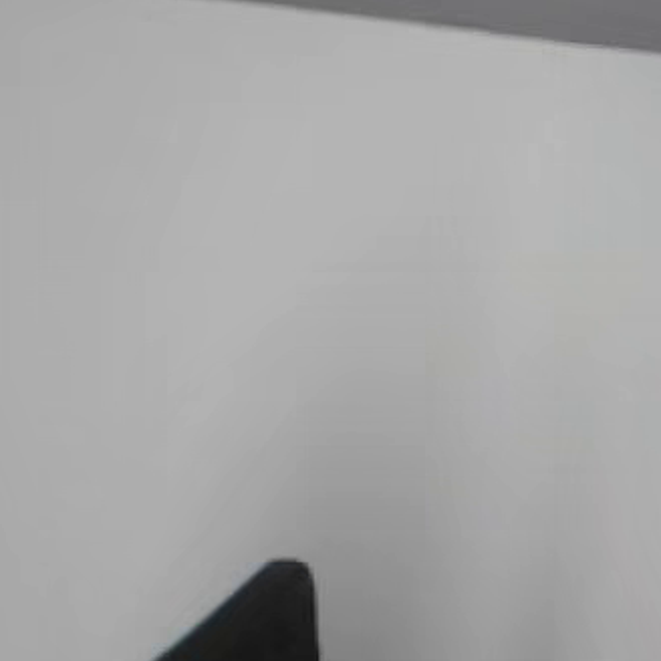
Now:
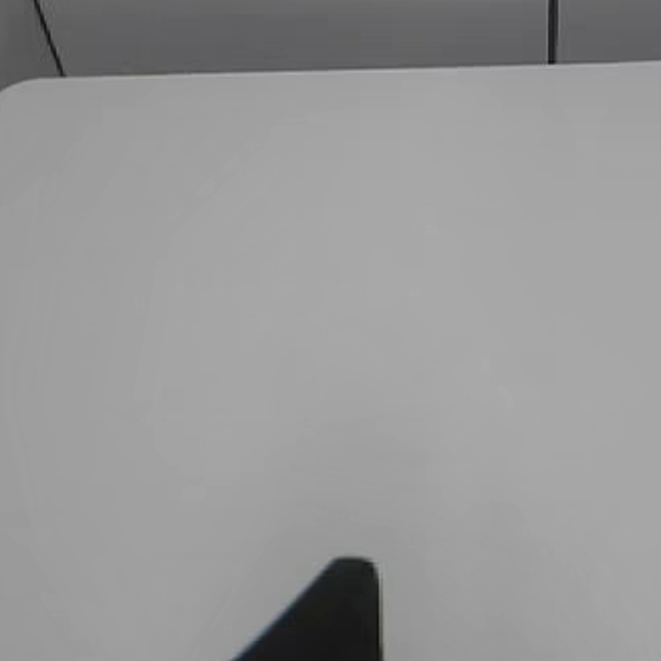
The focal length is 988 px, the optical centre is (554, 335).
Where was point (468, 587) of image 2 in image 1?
out of view
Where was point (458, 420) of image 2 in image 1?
out of view
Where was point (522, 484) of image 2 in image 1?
out of view
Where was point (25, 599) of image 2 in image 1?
out of view
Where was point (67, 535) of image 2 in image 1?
out of view
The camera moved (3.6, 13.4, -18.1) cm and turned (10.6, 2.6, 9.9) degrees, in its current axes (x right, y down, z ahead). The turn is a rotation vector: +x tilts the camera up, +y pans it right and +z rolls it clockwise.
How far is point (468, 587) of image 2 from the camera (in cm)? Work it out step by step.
In image 1: out of view, so can't triangulate
Estimated depth ≈ 39.6 cm
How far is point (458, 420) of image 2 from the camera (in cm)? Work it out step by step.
In image 1: out of view, so can't triangulate
Estimated depth ≈ 45.8 cm
